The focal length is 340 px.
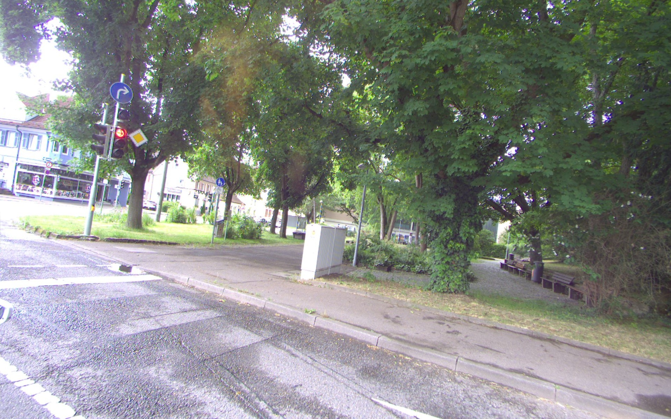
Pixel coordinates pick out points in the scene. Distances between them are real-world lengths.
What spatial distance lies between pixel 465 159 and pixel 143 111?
1365cm

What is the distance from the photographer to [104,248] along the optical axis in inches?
371

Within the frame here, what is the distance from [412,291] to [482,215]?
8.08ft

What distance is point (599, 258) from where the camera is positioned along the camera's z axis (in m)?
7.94

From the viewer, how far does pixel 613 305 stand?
24.1 feet

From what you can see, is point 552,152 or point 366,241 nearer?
point 552,152

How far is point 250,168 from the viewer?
1210 inches

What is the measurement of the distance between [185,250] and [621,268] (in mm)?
12160

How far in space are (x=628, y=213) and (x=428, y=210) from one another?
3.92 m

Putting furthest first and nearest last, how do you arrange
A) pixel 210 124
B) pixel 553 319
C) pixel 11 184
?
pixel 11 184, pixel 210 124, pixel 553 319

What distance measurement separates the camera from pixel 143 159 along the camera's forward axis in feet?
51.0

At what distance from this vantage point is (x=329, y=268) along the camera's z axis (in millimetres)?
9253

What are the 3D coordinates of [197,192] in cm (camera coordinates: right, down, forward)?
(-2405, -444, 5963)

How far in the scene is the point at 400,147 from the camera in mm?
7911

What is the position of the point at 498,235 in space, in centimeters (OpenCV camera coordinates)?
(2990, 295, 6389)

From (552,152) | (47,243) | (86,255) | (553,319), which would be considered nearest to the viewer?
(552,152)

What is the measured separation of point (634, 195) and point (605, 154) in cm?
105

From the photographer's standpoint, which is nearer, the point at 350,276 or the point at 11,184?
the point at 350,276

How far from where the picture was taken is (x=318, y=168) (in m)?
29.0

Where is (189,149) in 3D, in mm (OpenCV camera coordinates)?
(-6312, -2854, 14748)

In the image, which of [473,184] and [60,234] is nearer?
[473,184]

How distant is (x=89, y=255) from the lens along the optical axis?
828 cm

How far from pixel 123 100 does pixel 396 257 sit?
1194 centimetres
